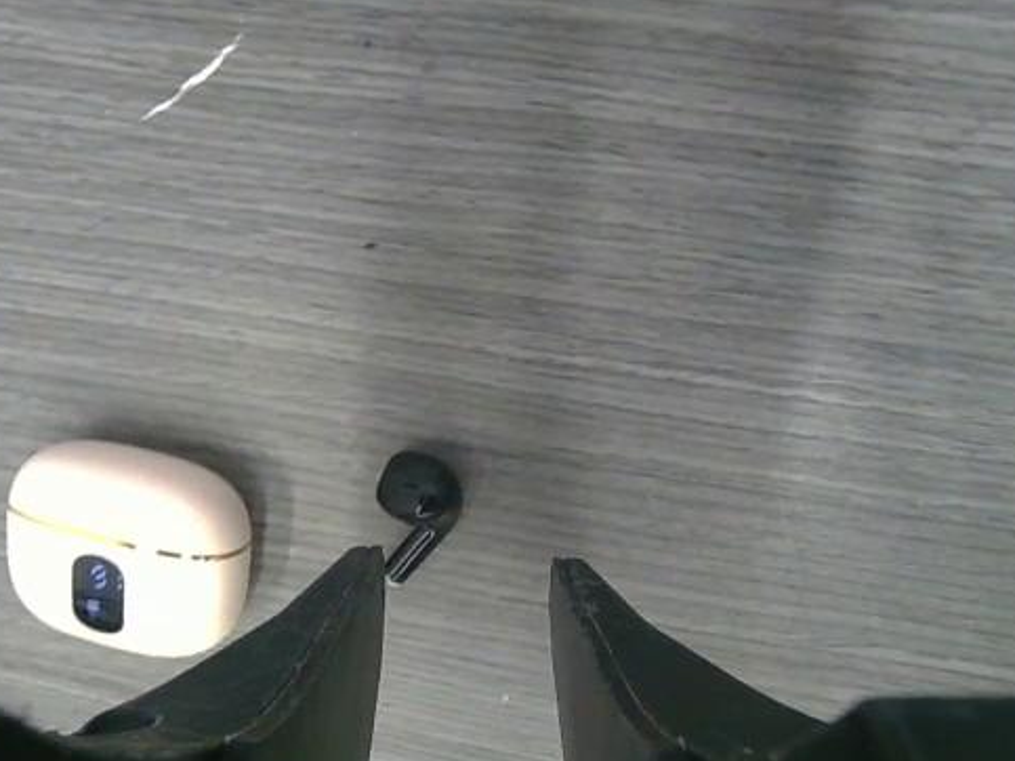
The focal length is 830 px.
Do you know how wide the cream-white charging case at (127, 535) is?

2 inches

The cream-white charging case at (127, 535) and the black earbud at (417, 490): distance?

2 inches

